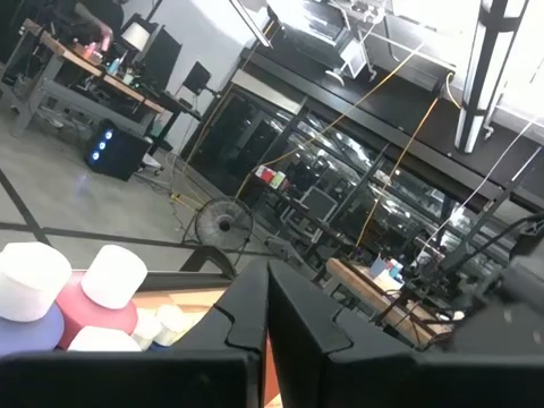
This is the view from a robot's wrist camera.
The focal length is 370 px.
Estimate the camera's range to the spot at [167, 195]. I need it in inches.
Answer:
Looks like 174.4 inches.
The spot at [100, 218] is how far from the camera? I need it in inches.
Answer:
Looks like 106.8 inches.
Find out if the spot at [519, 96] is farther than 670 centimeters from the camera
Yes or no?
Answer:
no
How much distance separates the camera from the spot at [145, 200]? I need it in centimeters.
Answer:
Somewhere near 378.1 centimeters.
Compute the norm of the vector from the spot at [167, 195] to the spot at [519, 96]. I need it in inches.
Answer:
roughly 149.2 inches
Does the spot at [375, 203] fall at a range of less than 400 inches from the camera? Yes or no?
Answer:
yes
